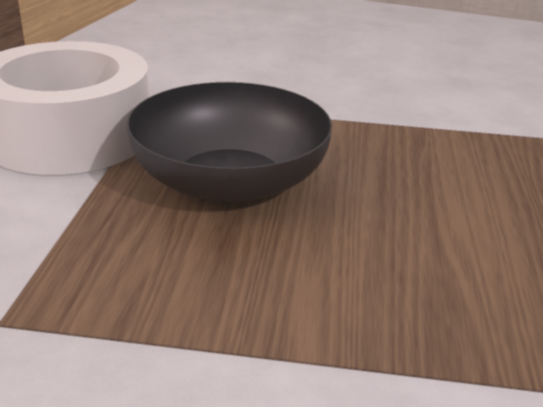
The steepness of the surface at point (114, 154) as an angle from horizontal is 90°.
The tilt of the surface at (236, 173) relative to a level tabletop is 89°.
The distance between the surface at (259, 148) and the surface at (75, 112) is 0.12 m.
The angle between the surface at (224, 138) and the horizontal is 30°.
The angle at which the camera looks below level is 31°.
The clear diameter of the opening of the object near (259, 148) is 0.12 m.
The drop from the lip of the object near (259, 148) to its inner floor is 0.04 m.
